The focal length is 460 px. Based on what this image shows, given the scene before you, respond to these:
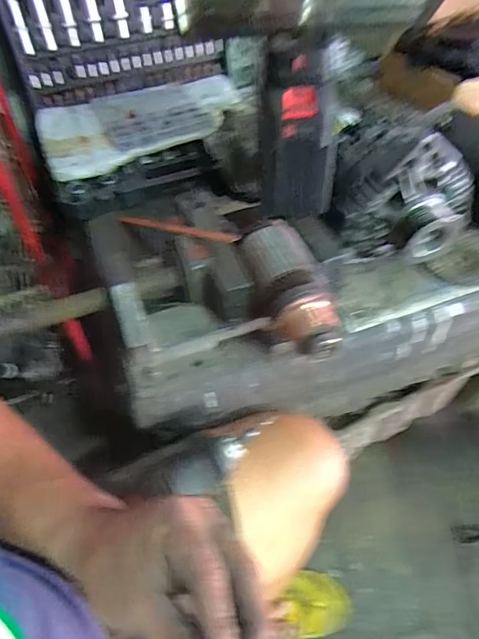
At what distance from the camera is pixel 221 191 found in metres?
0.703

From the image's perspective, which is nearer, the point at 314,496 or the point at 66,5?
the point at 314,496

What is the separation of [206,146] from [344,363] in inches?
15.72

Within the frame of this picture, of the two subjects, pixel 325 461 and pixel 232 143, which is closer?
pixel 325 461

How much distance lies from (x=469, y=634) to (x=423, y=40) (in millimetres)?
1110

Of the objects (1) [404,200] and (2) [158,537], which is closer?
(2) [158,537]

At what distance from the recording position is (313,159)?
1.603 feet

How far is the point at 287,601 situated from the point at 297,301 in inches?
25.40

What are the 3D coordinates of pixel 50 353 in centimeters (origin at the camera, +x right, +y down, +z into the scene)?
(-38.8, 7.0, 93.2)

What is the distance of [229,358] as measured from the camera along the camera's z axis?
511mm

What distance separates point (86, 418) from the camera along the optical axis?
0.967 m

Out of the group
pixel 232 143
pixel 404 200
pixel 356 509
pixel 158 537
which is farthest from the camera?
pixel 356 509

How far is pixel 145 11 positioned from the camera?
2.501 ft

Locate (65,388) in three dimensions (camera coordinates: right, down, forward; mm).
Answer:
(-365, 143, 951)

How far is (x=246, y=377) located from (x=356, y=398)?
0.589 ft

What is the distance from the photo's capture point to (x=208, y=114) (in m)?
0.755

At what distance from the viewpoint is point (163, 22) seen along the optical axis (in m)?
0.791

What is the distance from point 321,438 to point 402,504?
60.0 cm

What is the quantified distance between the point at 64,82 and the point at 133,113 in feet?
0.503

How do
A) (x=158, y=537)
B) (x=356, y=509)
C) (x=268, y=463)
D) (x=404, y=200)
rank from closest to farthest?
(x=158, y=537) < (x=268, y=463) < (x=404, y=200) < (x=356, y=509)

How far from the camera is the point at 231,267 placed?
0.479 m

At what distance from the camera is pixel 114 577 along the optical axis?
281 millimetres

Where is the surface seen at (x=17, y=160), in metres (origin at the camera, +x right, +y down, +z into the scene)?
(-0.420, -0.300, 0.849)
